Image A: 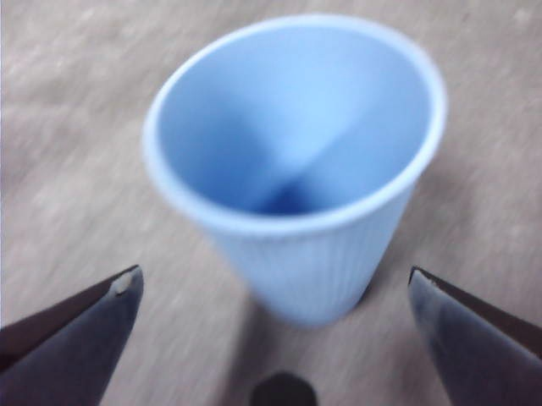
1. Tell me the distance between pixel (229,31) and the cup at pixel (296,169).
21.9 centimeters
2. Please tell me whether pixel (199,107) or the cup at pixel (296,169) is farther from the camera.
The cup at pixel (296,169)
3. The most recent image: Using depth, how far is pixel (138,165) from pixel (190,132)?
13.7 centimeters
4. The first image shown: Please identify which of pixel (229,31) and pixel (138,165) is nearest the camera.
Pixel (138,165)
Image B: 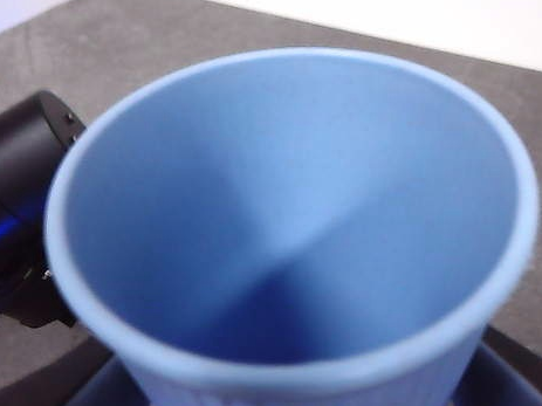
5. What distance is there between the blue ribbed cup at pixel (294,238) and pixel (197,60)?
68.7 centimeters
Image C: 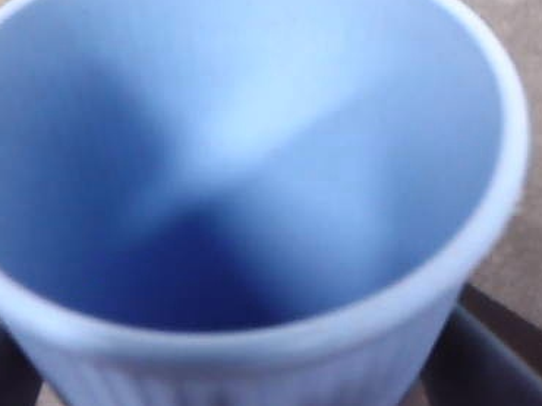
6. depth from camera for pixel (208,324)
15.6 centimeters
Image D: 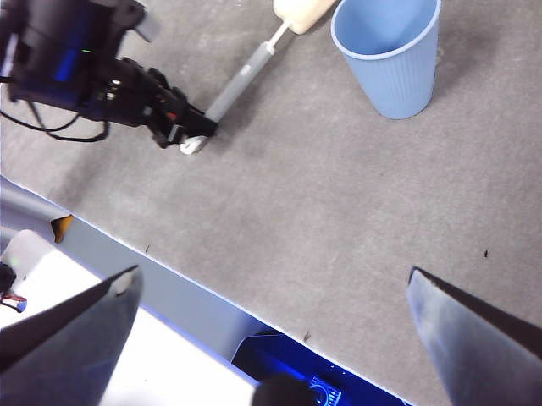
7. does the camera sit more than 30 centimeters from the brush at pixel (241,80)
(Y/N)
Y
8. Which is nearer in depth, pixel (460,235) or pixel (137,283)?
Pixel (137,283)
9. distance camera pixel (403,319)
31.0 centimeters
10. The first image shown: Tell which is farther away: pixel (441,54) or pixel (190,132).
Pixel (441,54)
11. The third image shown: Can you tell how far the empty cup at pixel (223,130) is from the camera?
12.8 centimeters
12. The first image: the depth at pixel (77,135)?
27.7 centimeters
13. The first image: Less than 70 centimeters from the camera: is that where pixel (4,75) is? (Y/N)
Y
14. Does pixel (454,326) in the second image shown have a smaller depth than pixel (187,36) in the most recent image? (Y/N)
Y
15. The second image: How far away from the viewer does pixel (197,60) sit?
77.9 centimeters
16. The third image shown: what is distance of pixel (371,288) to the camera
12.9 centimeters
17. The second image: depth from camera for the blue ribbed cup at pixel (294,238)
13.7 centimeters
